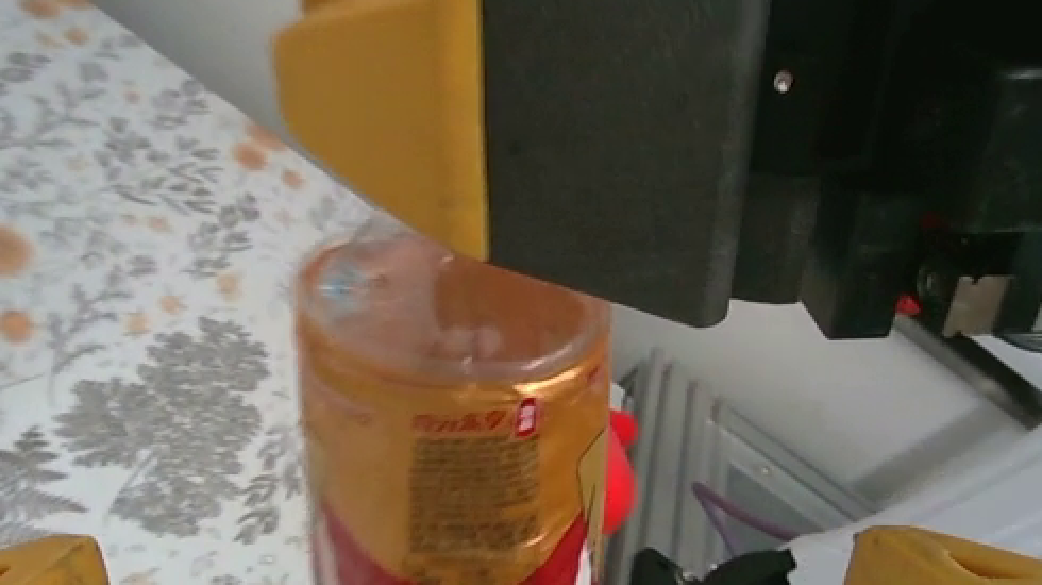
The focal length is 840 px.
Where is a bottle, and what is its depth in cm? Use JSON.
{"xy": [458, 496], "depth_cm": 13.9}
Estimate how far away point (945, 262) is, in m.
0.108
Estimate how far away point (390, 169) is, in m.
0.108
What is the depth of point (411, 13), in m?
0.095
